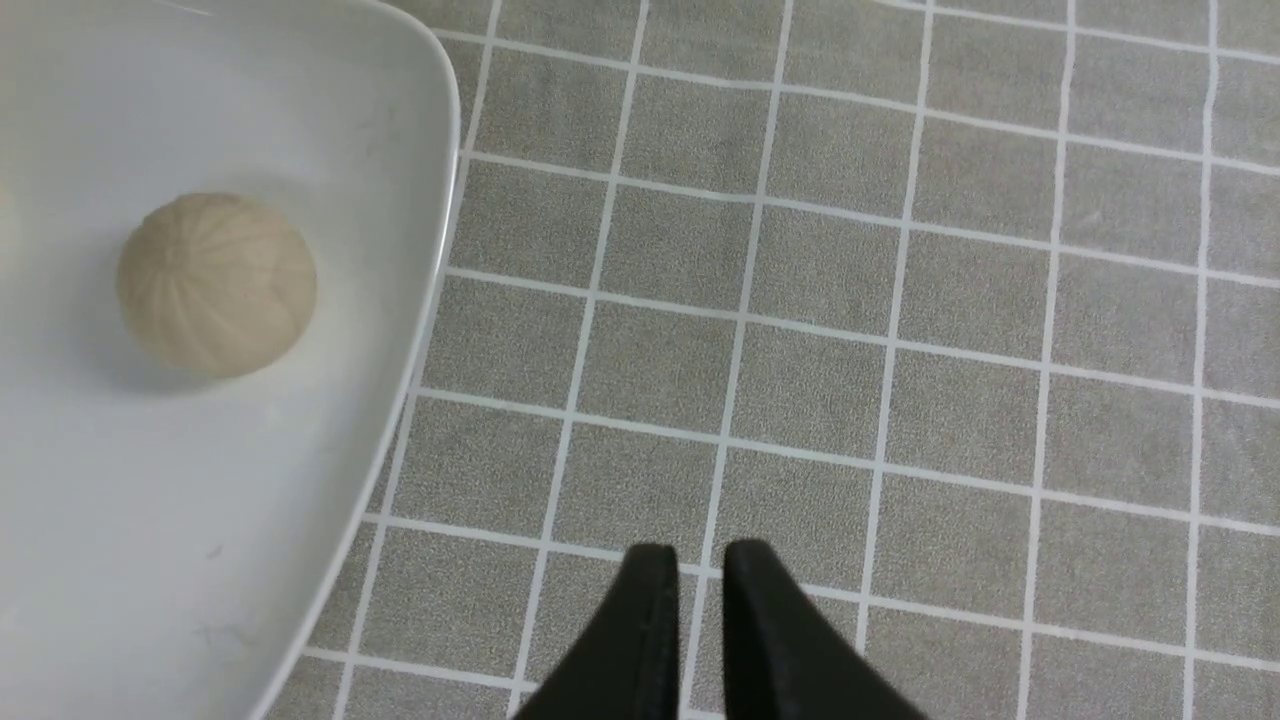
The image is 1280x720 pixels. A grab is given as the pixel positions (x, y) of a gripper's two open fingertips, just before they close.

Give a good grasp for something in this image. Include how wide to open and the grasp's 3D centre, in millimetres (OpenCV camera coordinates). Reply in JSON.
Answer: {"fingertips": [[147, 397], [321, 205]], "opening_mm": 75, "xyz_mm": [-126, -23, 271]}

